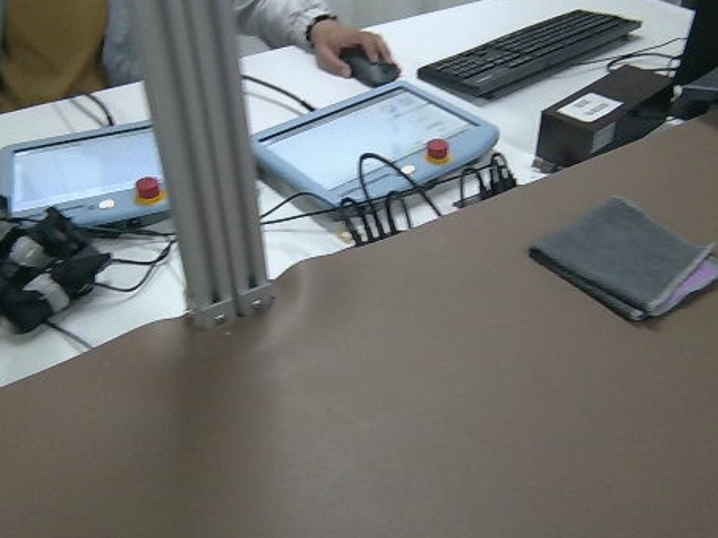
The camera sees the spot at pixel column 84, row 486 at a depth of 473 millimetres.
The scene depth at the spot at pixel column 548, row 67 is 1215 millimetres.
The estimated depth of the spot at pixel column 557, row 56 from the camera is 1226 millimetres.
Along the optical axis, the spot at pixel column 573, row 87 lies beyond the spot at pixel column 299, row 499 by 706 millimetres.
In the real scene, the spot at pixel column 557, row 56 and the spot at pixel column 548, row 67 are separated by 31 millimetres, point to point.
